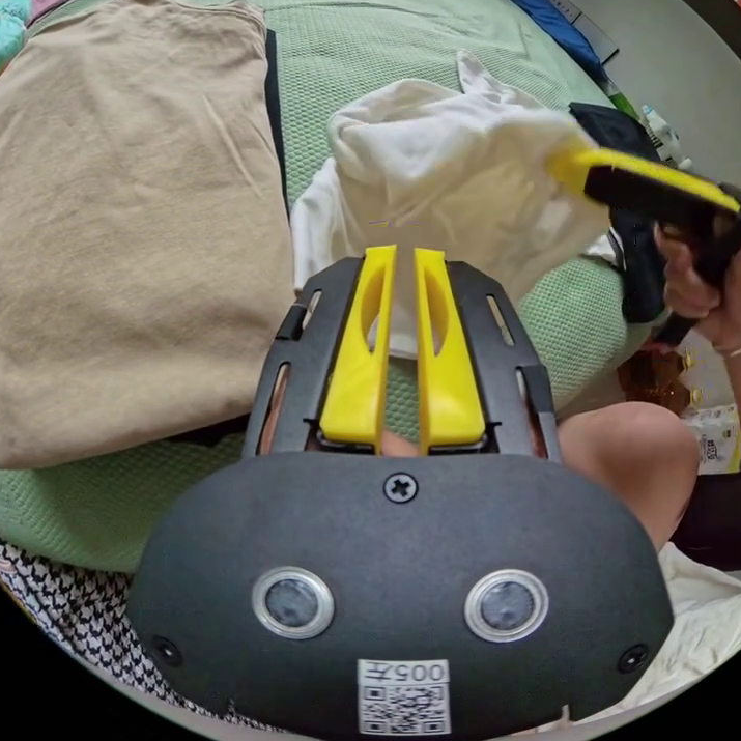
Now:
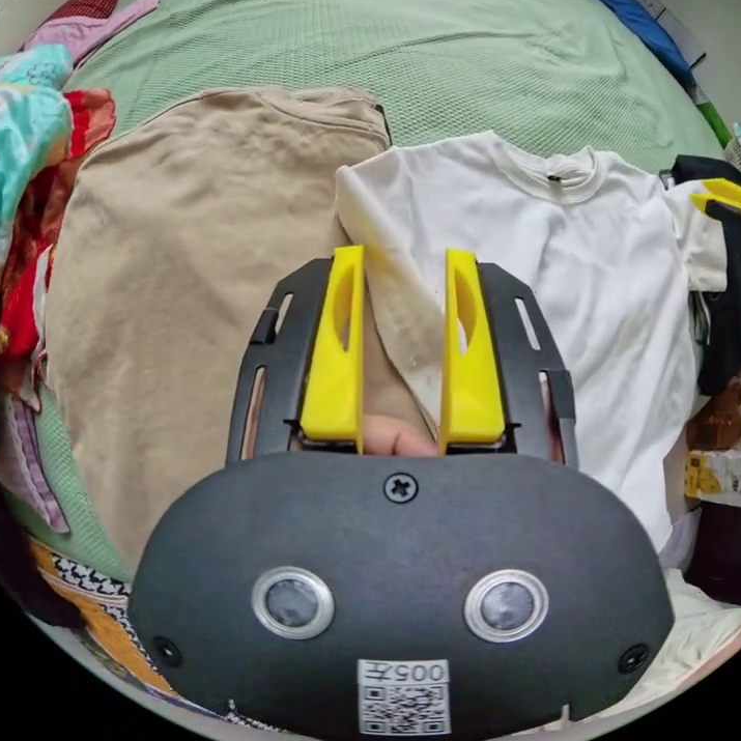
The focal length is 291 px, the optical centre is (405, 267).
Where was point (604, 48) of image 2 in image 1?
[511, 36]
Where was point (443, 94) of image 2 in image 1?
[334, 35]
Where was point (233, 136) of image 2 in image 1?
[145, 16]
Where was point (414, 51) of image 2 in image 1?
[317, 8]
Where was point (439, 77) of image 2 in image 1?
[335, 25]
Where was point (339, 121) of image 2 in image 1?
[226, 9]
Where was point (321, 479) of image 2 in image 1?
on the gripper
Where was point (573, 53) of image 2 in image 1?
[476, 32]
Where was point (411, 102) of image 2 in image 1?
[304, 37]
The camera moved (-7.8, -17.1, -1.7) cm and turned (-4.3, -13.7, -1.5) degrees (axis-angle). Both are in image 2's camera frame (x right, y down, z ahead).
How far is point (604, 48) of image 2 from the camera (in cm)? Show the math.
In image 1: (511, 36)
Lens distortion: too large to triangulate
Depth by eye ~ 68.1 cm
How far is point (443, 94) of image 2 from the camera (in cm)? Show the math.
In image 1: (334, 35)
Lens distortion: too large to triangulate
Depth by eye ~ 41.5 cm
